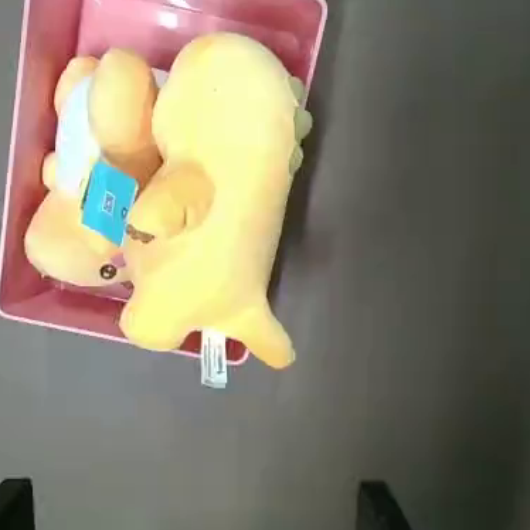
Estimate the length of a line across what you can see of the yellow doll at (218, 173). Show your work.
Actual span ≈ 22.5 cm
Opposite edges: (207, 328), (229, 33)
Span in pixels = sqrt((229 - 207)^2 + (328 - 33)^2) = 296 px
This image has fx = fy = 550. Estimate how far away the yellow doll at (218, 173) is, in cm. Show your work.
Distance = focal length * actual span / span in pixels = 550 * 22.5 / 296 = 41.8 cm
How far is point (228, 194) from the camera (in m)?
0.400
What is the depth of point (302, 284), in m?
0.593
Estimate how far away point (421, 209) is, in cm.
57.0
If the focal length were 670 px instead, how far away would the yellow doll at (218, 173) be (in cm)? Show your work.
Distance = focal length * actual span / span in pixels = 670 * 22.5 / 296 = 50.9 cm
